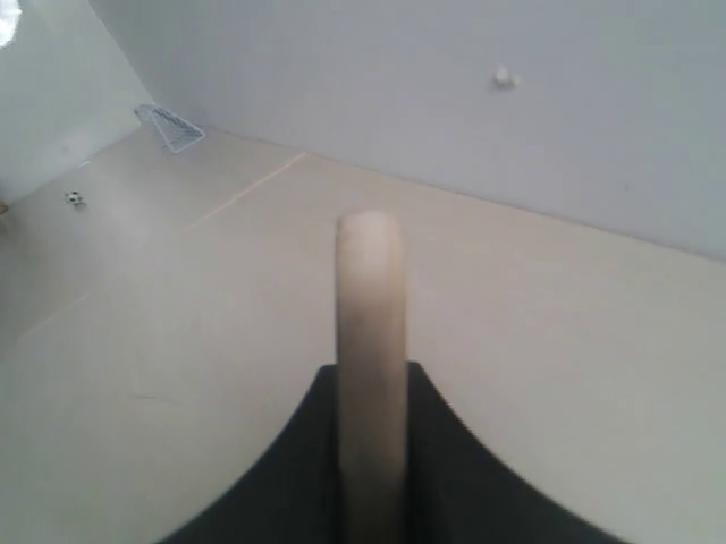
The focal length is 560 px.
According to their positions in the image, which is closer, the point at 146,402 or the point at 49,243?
the point at 146,402

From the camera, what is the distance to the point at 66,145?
2015mm

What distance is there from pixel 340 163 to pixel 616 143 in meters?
0.471

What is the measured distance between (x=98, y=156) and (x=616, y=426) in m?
1.993

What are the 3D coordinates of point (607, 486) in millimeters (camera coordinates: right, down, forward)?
(115, 111, 264)

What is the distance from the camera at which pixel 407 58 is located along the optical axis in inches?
19.95

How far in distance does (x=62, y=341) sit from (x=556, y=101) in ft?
2.101

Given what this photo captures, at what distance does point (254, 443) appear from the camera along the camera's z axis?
398 millimetres

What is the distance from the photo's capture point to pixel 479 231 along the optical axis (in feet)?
1.621

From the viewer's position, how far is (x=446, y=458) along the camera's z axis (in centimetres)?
8.0

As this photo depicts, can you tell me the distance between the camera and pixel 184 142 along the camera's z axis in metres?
1.428

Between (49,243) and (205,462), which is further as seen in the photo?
(49,243)

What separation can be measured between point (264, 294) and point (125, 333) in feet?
0.636

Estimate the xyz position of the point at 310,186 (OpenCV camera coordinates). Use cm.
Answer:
(-7.0, -8.8, 77.1)

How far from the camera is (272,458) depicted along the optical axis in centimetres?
8.2

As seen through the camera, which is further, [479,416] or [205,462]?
[205,462]

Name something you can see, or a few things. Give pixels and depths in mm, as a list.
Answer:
- handle (371, 329): 81 mm

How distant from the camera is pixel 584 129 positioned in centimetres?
38.0
